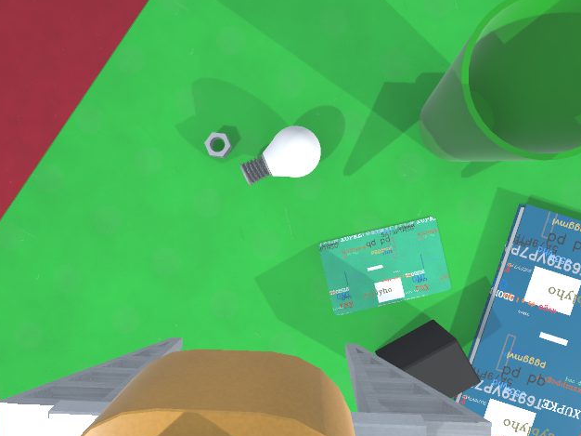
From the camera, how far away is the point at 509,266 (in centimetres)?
26.7

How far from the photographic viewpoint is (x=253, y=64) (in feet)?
0.913

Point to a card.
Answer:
[384, 266]

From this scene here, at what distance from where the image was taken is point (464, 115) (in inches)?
7.17

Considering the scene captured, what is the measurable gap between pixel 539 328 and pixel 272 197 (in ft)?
0.679

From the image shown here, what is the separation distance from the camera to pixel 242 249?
282 millimetres

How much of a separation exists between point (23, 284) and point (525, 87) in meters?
0.367

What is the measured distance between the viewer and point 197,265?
28.3 centimetres

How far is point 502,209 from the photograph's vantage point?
0.276 m

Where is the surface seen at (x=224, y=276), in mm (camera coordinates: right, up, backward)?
(-48, -43, -283)

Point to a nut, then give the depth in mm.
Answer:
(213,139), 275 mm

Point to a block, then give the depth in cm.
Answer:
(432, 359), 23.5 cm

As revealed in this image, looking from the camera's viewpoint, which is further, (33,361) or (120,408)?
(33,361)

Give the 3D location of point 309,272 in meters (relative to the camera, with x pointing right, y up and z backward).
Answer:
(0.014, -0.040, -0.281)

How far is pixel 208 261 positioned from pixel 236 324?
5.0 cm

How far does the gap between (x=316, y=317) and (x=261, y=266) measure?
55 mm

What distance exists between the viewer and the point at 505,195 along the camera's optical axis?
27.5cm

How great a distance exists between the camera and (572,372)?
26.8 cm

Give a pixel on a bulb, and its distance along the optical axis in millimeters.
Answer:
(285,156), 247 millimeters

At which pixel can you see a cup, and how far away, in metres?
(515, 85), 0.240 metres

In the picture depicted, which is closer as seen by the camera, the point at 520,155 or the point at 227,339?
the point at 520,155

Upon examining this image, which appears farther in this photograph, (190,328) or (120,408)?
(190,328)

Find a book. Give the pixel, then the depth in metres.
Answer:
(535,334), 0.268 metres
